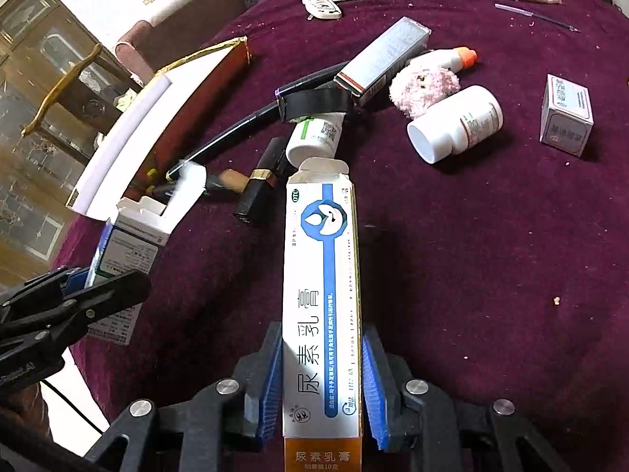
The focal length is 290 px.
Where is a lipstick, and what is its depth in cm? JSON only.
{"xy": [261, 181], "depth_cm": 20.7}
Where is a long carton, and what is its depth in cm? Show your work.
Location: (320, 307)
Endpoints: (282, 322), (361, 321)
Size in pixels = sqrt((361 - 282)^2 + (322 - 321)^2) = 79 px
True size ≈ 3.0 cm
Distance from the camera = focal length * true size / size in pixels = 290 * 3.0 / 79 = 11.0 cm
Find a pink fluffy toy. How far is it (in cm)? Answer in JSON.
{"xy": [423, 85], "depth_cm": 17.4}
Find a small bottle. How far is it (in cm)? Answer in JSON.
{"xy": [315, 135], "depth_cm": 18.3}
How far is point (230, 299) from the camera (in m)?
0.196
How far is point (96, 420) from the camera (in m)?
0.205
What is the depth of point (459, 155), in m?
0.173
